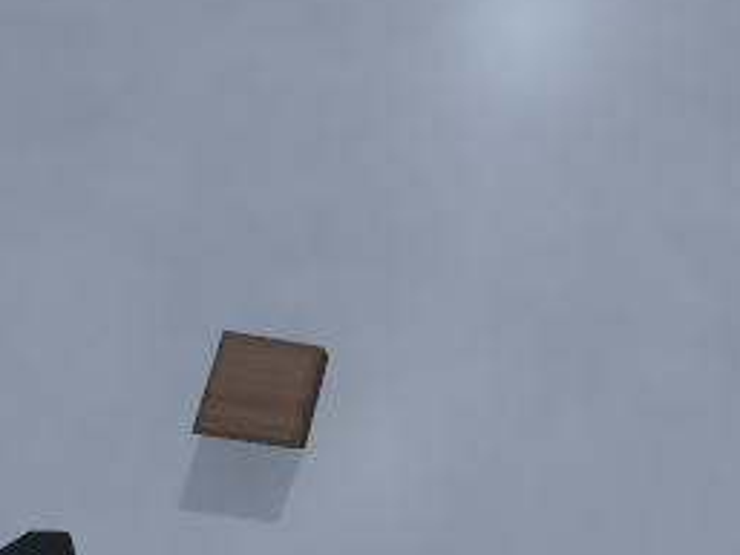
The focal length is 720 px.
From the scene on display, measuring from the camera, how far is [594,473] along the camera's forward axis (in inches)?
6.44

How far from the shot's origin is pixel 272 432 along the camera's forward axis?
5.89 inches

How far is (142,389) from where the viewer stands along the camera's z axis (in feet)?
0.56

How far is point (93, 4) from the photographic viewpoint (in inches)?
7.56

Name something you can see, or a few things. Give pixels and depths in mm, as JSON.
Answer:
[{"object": "block", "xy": [263, 389], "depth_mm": 151}]

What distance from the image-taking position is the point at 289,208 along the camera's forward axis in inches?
7.05

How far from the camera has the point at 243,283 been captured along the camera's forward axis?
176mm
